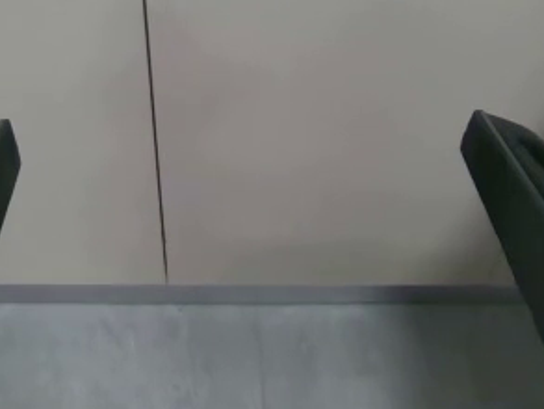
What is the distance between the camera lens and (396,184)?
688mm

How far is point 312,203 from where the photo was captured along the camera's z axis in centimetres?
69.8

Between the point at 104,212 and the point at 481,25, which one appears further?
the point at 104,212

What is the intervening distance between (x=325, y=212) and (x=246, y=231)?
95mm

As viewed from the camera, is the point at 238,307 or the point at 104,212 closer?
the point at 104,212

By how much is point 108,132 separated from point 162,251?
195mm

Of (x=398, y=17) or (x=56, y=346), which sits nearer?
(x=398, y=17)

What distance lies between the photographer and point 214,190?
0.67m

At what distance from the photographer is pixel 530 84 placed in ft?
1.98

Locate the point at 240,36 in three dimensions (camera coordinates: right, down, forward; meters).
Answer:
(-0.029, -0.150, 0.534)

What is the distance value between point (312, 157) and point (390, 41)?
0.489ft

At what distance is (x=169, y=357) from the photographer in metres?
0.85

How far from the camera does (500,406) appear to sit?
2.796 feet

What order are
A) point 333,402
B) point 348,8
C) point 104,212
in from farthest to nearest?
point 333,402
point 104,212
point 348,8

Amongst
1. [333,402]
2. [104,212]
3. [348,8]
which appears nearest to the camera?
[348,8]

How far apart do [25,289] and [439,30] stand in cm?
64.9

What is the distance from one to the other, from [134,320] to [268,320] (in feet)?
0.64

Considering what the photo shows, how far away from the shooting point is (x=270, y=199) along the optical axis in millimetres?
690

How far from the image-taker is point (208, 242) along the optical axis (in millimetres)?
736

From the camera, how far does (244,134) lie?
2.026ft

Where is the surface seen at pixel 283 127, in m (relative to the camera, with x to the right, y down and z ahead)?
(0.009, -0.078, 0.614)

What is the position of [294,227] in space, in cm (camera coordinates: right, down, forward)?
(2.3, 2.6, 72.7)

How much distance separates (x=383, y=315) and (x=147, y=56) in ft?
1.84
